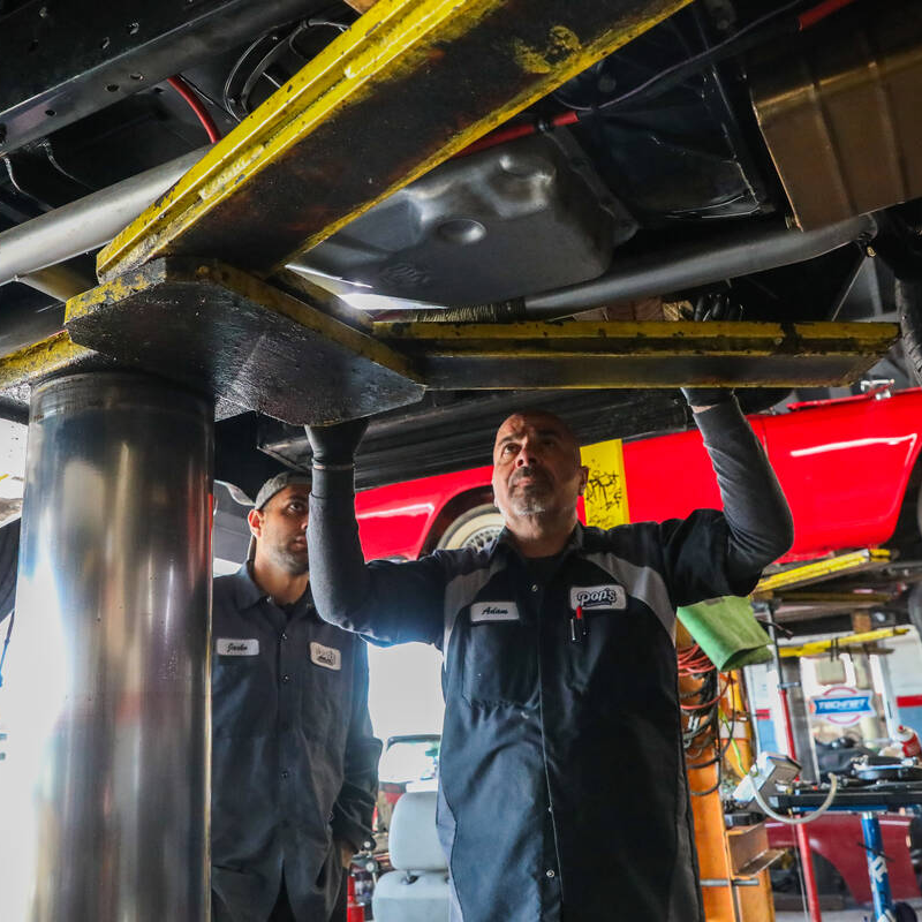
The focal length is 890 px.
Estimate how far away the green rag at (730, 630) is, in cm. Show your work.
Endpoints: (677, 610), (772, 657)
Physical size ≈ 26.4 cm
Size in the image = √((772 - 677)² + (657 - 610)²) = 106 px
Distance = focal length × physical size / size in the image = 890 × 26.4 / 106 = 221.7 cm
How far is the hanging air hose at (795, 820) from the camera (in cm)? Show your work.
Endpoints: (753, 800), (838, 784)
Physical size ≈ 29.0 cm
Size in the image = √((838 - 753)² + (800 - 784)²) = 86 px
Distance = focal length × physical size / size in the image = 890 × 29.0 / 86 = 300.1 cm
